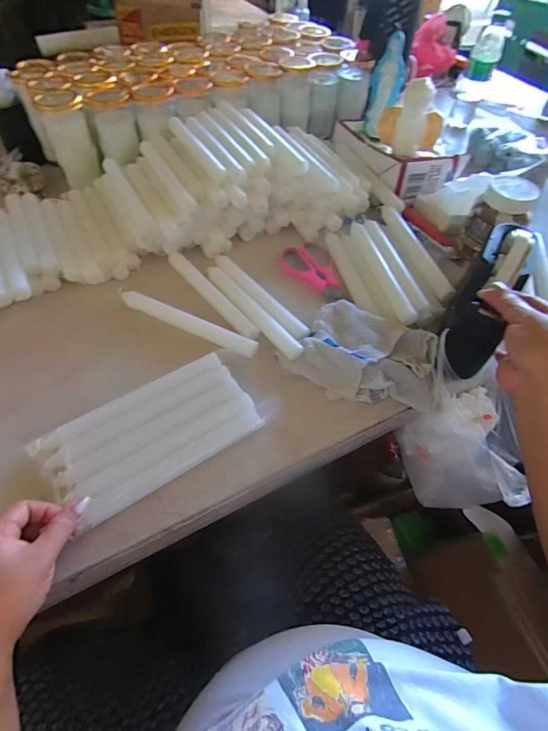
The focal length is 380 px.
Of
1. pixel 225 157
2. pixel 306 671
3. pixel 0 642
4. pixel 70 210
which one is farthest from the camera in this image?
pixel 70 210

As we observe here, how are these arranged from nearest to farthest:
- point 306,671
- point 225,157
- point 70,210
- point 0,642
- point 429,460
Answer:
1. point 306,671
2. point 0,642
3. point 429,460
4. point 225,157
5. point 70,210

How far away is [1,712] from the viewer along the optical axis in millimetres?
257

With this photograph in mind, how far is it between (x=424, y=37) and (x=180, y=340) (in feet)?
4.052

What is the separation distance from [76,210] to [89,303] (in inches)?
7.46

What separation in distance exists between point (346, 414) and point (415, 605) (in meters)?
0.235

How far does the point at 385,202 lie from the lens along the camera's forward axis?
25.76 inches

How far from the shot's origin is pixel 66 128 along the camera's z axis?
609 millimetres

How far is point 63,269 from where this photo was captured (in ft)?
1.688

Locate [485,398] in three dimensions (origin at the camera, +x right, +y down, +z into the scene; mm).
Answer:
(278, 44, 495)

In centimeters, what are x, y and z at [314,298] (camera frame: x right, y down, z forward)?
(5.5, -9.2, 52.0)

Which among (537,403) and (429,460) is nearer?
(537,403)

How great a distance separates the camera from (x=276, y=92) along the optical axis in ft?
2.397

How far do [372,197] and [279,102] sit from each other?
0.923 ft

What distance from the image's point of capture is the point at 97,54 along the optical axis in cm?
76.7

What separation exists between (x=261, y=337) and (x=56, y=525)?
0.287 meters

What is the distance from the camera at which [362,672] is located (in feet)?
0.725

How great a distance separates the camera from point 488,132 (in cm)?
77.5

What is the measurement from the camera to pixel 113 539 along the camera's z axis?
35.2 centimetres

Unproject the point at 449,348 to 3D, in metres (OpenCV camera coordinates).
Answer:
(0.221, -0.021, 0.474)

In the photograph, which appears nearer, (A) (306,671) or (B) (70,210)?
(A) (306,671)

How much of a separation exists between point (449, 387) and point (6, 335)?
1.848 ft

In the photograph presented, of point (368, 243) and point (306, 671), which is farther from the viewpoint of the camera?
point (368, 243)
